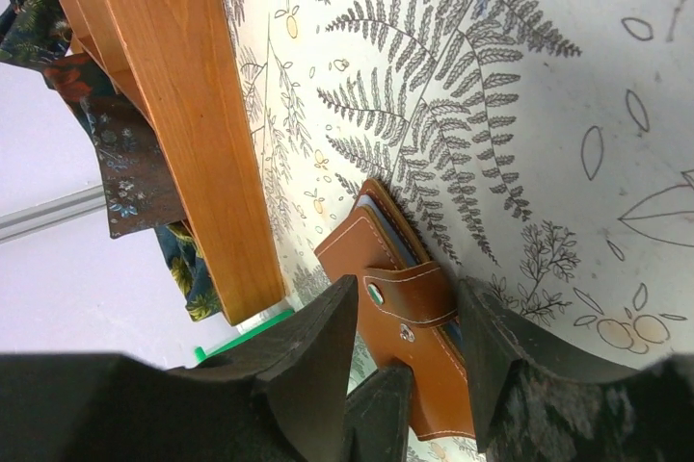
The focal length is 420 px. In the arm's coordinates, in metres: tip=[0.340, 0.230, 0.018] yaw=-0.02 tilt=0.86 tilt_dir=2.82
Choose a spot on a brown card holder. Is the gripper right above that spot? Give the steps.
Brown card holder: pixel (405, 294)
Where the gripper would land: (408, 286)
Gap right in the picture ~ 0.000 m
Gap up in the picture ~ -0.002 m
Picture right, in the arm's axes = (cos(yaw), sin(yaw)) = (cos(-0.02), sin(-0.02)) = (1.000, -0.020)
Picture up, in the arm's axes = (-sin(yaw), cos(yaw)) = (0.020, 1.000)
Move = gap right * picture right + gap up * picture up = 0.000 * (1.000, -0.020) + (-0.002) * (0.020, 1.000) = (0.000, -0.002) m
Goal = tip + move = (0.340, 0.230) + (0.000, -0.002) = (0.340, 0.228) m
Distance to move = sqrt(0.000**2 + (-0.002)**2) = 0.002 m
Lined up (within 0.02 m)? 0.002 < 0.02, so yes
